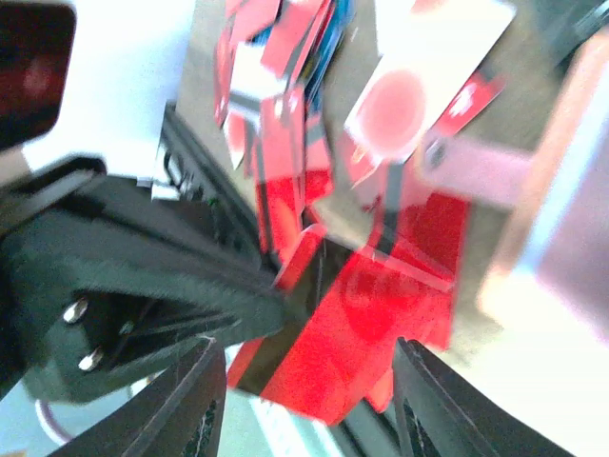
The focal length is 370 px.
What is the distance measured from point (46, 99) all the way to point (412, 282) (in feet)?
0.42

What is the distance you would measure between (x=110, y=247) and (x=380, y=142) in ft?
0.47

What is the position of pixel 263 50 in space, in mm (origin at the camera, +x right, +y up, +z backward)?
(-30, 136, -283)

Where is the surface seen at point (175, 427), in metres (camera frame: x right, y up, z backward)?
(-0.023, -0.036, -0.066)

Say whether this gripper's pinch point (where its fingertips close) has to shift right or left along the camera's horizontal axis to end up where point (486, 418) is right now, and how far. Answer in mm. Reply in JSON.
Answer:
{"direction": "right", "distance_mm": 27}

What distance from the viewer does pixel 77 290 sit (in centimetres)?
10.9

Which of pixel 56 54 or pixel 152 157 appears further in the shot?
pixel 152 157

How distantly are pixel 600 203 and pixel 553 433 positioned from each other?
0.272 ft

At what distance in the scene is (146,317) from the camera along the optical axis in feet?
0.48

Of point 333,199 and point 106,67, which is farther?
point 106,67

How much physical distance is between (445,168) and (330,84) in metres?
0.13

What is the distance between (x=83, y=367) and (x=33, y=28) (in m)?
0.10

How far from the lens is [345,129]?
226mm

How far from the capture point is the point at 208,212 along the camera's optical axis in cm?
35.6

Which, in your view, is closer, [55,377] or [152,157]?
[55,377]

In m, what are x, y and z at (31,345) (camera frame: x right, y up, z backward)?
(-0.084, -0.036, -0.114)

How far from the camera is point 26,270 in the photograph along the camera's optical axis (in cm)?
10.1

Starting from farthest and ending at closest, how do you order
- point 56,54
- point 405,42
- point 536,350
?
point 405,42 → point 536,350 → point 56,54

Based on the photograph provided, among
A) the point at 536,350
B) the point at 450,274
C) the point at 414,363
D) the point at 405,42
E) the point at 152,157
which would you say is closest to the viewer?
the point at 414,363

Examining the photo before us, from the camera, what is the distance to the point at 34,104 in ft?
0.36

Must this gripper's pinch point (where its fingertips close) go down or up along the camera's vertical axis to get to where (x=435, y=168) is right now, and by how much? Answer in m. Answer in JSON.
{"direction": "up", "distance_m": 0.057}

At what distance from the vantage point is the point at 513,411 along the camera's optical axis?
0.14 meters

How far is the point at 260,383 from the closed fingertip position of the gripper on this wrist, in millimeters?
53

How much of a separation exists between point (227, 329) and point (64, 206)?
6.8cm

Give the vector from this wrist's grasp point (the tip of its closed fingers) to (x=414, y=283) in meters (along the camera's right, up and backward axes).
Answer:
(0.035, 0.016, -0.027)

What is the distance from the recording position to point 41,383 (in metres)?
0.12

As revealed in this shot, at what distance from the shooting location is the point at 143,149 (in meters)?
0.60
